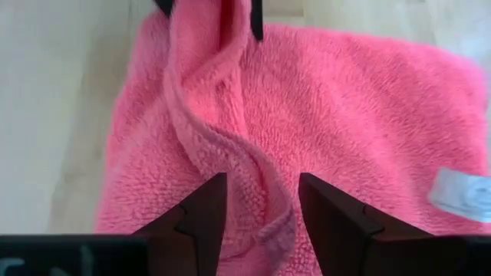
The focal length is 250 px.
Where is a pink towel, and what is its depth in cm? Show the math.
Position in the image: (354, 108)
Edge pixels: (115, 106), (430, 187)
Span in the image = √((430 - 115)² + (187 - 106)²) = 325 px
True span ≈ 17.4 cm
Distance = focal length · true span / span in the image = 250 · 17.4 / 325 = 13.4 cm
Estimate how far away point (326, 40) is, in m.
0.15
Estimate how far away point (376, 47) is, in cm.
15.3
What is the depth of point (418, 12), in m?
0.18
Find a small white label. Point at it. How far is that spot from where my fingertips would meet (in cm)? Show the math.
Where the fingertips would meet: pixel (266, 181), depth ≈ 10.9 cm
Small white label: pixel (459, 195), depth ≈ 12.3 cm
Forward = object depth - fingertip depth = 12.3 - 10.9 = 1.4 cm
Right of the fingertips ≈ 9.8 cm
Down from the fingertips ≈ 1.0 cm
Distance = √(forward² + right² + down²) = √(1.4² + 9.8² + 1.0²) = 9.9 cm
